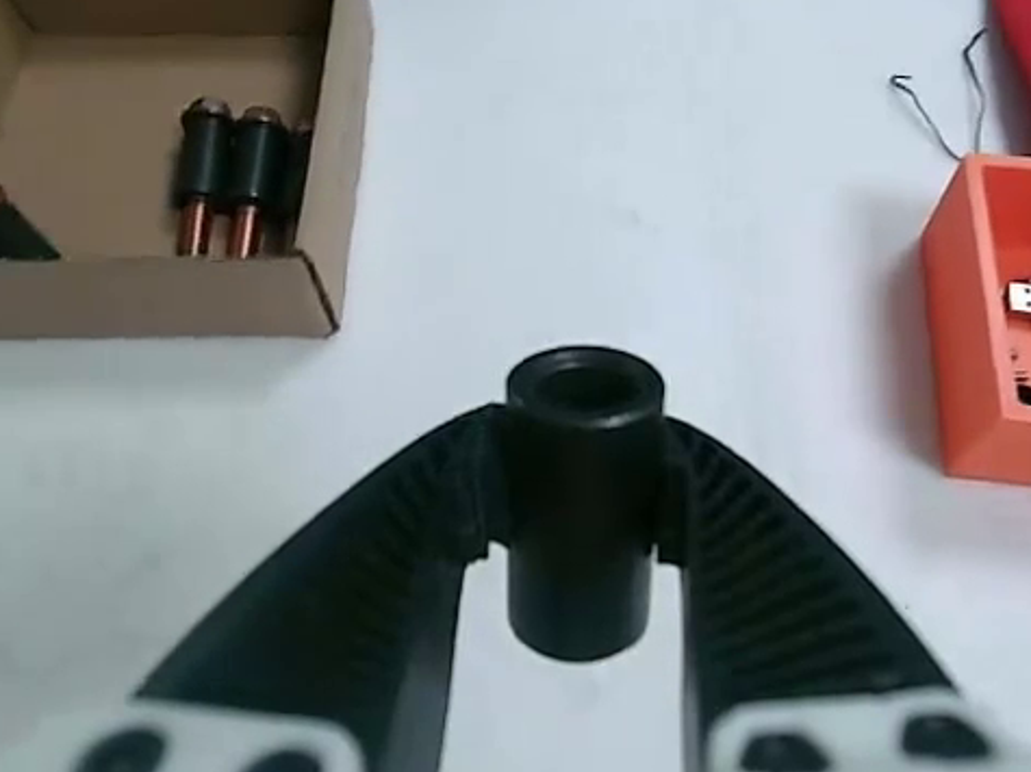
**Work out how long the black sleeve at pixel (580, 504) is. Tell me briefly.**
Roughly 1.7 inches.

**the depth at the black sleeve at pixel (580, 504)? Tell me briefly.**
4.8 inches or so.

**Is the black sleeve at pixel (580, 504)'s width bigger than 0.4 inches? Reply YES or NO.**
YES

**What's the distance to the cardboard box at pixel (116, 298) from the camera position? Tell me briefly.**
Roughly 12.6 inches from the viewpoint.

